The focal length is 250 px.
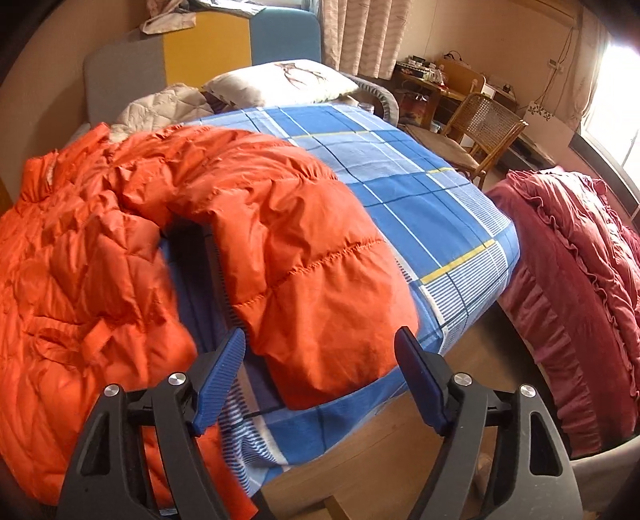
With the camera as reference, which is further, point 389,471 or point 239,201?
point 389,471

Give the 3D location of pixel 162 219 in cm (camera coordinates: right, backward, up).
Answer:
(-15.1, -19.7, 4.5)

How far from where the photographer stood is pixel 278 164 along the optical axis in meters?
0.165

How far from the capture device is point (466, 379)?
0.066 m

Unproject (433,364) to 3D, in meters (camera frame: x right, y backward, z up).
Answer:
(0.041, -0.079, -0.036)

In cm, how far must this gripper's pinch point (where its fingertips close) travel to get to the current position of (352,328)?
1.8

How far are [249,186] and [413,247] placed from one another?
0.171 metres

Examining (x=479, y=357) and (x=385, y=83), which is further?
(x=385, y=83)

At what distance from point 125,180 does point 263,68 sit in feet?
2.395

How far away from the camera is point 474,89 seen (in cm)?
116.8

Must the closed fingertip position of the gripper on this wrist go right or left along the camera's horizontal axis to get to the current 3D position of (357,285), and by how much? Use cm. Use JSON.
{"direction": "right", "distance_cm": 2.1}

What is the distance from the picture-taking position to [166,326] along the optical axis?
11.0 centimetres

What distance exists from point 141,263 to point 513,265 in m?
0.445

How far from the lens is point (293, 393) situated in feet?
0.424

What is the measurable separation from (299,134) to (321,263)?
1.039 ft

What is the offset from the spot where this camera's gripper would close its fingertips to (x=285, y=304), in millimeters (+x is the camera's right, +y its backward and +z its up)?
(-20, -4, 16)

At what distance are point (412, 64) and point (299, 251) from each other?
1859 mm

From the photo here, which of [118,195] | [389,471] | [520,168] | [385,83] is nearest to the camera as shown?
[118,195]

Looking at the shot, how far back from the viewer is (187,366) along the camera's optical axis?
10.4cm

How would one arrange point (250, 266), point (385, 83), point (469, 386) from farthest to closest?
1. point (385, 83)
2. point (250, 266)
3. point (469, 386)

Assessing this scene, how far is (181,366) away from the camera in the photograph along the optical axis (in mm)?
101

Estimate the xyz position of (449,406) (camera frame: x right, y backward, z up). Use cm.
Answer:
(4.1, -6.1, -4.4)

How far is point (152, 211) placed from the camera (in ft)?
0.644

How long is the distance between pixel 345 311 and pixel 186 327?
11.8 centimetres

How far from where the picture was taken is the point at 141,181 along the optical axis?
0.671 ft

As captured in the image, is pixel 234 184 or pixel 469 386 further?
pixel 234 184

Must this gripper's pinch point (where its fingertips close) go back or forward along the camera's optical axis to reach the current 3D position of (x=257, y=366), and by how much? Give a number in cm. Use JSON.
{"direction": "forward", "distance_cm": 2.1}
